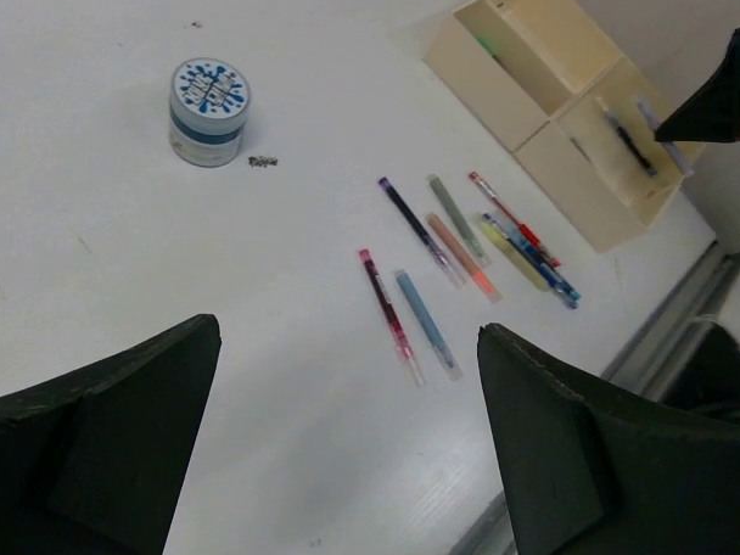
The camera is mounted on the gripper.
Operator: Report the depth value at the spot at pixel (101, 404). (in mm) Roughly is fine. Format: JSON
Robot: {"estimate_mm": 86}
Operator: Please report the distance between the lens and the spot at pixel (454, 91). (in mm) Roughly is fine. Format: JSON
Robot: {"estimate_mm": 596}
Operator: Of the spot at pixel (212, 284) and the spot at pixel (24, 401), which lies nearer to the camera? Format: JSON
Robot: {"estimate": "spot at pixel (24, 401)"}
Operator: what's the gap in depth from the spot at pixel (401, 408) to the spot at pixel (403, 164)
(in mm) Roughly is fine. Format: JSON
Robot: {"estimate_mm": 98}
